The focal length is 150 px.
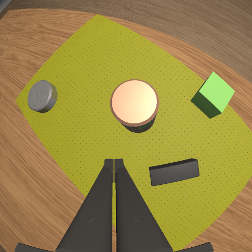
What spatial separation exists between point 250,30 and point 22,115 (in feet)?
7.998

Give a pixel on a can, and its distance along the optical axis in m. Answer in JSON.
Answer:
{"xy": [135, 105], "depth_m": 0.215}

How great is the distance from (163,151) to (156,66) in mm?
196

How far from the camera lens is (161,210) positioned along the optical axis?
28.8 centimetres

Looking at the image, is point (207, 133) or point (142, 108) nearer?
point (142, 108)

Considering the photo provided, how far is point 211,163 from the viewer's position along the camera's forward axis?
28.8 cm

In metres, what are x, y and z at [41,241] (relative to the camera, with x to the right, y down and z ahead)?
(-0.249, 0.358, 0.308)

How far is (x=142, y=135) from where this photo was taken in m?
0.317

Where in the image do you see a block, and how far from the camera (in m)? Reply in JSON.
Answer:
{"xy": [173, 171], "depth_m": 0.260}

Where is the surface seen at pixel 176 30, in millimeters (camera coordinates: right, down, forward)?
(556, -995, 1302)

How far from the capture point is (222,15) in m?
1.261

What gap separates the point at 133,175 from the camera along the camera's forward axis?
30.8cm

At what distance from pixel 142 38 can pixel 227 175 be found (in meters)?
0.398

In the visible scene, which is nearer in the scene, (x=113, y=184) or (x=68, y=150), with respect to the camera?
(x=113, y=184)

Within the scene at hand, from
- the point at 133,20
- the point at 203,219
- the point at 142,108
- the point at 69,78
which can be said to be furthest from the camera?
the point at 133,20

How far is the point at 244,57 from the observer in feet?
3.819

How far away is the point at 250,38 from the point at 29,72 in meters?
2.212

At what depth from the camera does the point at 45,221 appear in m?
0.316

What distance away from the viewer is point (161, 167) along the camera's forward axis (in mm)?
265
